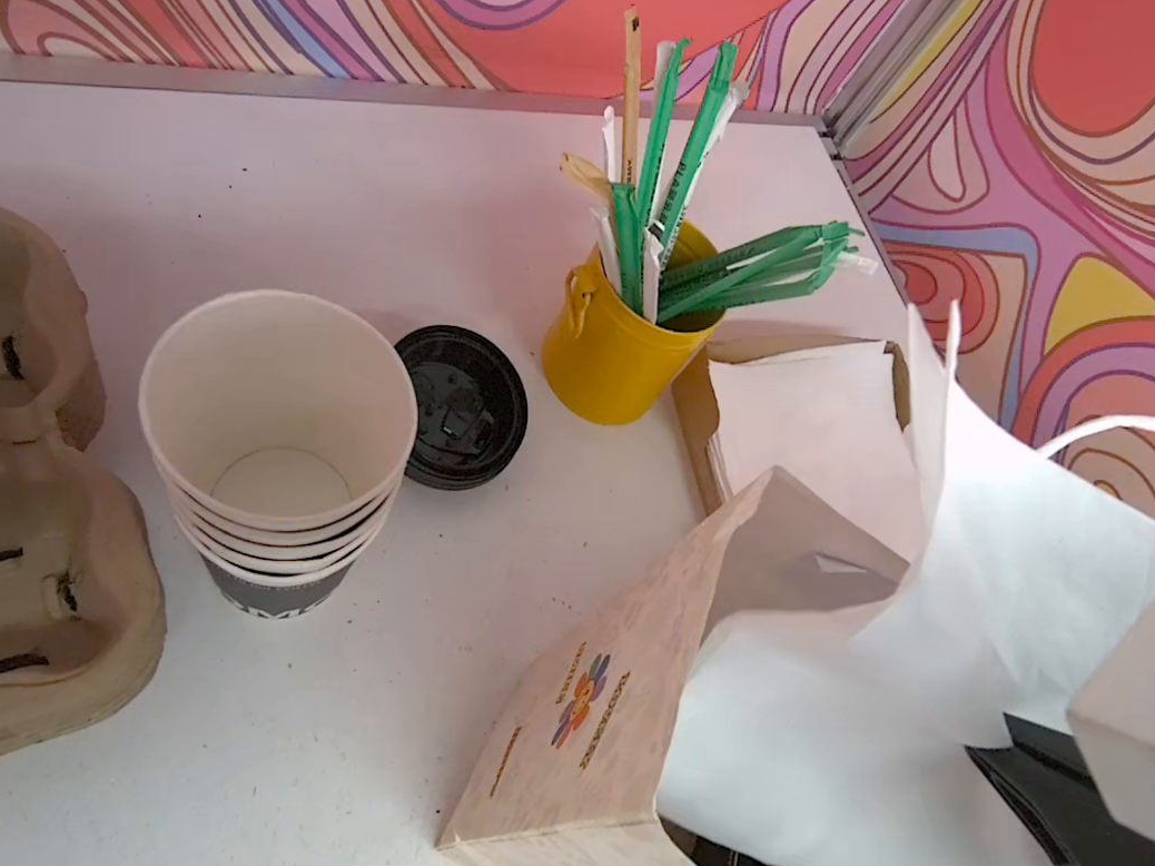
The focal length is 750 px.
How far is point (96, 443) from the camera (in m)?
0.391
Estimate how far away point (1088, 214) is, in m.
0.694
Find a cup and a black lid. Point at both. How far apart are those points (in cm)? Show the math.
Cup: at (614, 360), depth ≈ 48.6 cm
Black lid: at (473, 406), depth ≈ 47.4 cm
Gap in the image plane ≈ 9.3 cm
Depth gap = 48.6 - 47.4 = 1.2 cm
Total distance = sqrt(gap in the image plane^2 + depth gap^2) = sqrt(9.3^2 + 1.2^2) = 9.4 cm
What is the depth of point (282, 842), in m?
0.366
